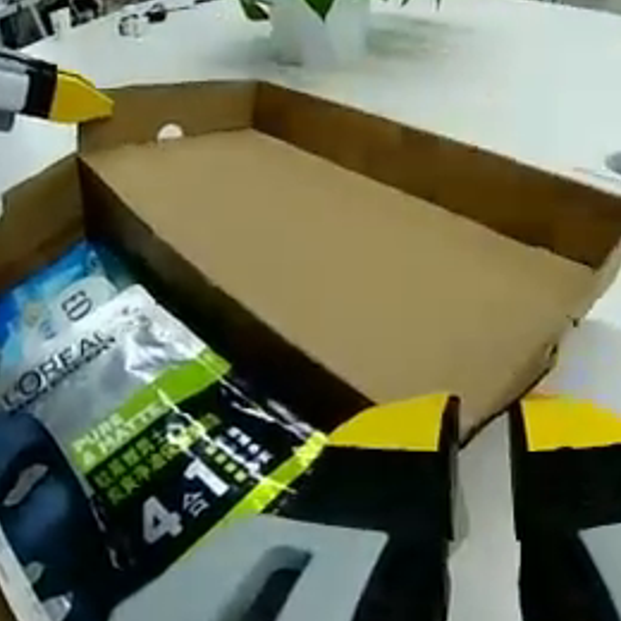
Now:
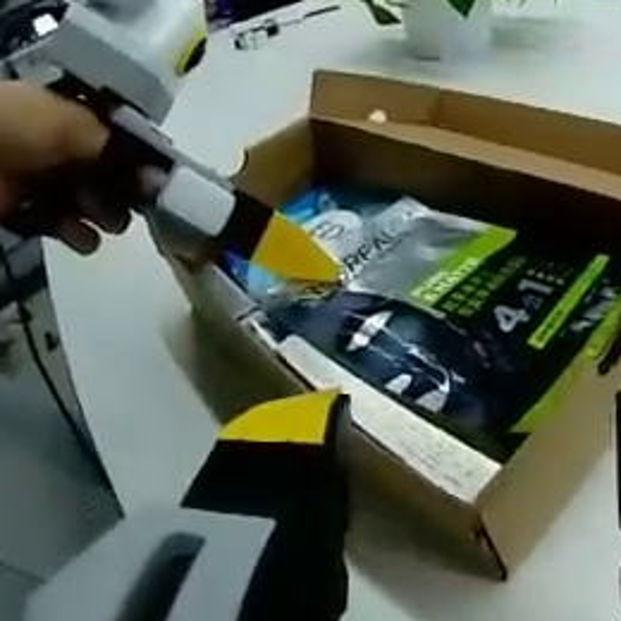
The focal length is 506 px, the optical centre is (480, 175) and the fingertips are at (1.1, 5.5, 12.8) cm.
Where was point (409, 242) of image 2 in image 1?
[107, 356]
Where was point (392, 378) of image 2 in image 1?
[29, 562]
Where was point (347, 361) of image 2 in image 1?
[4, 519]
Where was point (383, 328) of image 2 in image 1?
[36, 487]
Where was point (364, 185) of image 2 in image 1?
[128, 247]
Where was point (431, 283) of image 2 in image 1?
[98, 433]
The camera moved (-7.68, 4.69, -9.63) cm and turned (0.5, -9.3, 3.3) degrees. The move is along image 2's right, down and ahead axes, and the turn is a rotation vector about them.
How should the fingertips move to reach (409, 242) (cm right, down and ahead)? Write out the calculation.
Match in image 1: (107, 356)
Lens distortion: too large to triangulate
Depth by eye ≈ 26.8 cm
Right of the camera = (x − centre x) × depth ÷ focal length = (409 − 480) × 26.8 ÷ 506 = -3.8 cm
Down from the camera = (y − centre y) × depth ÷ focal length = (242 − 175) × 26.8 ÷ 506 = 3.5 cm
From the fingertips = (right, down, depth) − fingertips = (-3.8, 3.5, 26.8) − (1.1, 5.5, 12.8) = (-4.9, -2.0, 14.0) cm
Would the fingertips close on that exact spot? no
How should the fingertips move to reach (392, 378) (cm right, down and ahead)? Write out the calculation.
Match in image 1: (29, 562)
Lens distortion: too large to triangulate
Depth by eye ≈ 18.2 cm
Right of the camera ≈ -3.4 cm
Down from the camera ≈ 7.9 cm
From the fingertips = (right, down, depth) − fingertips = (-3.4, 7.9, 18.2) − (1.1, 5.5, 12.8) = (-4.5, 2.4, 5.4) cm
Would the fingertips close on that exact spot? no
